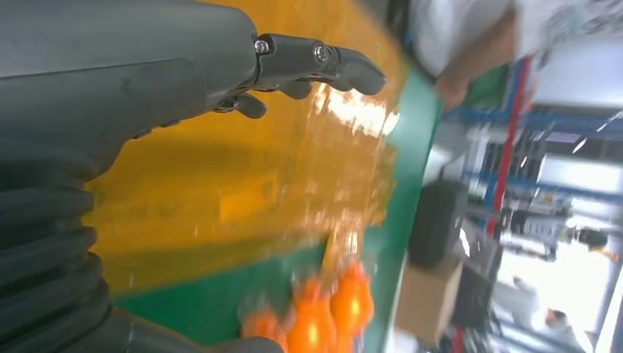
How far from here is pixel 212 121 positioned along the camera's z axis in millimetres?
266

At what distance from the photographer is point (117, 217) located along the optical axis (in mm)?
216

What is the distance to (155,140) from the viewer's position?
226 mm

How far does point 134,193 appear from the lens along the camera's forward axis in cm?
22.1
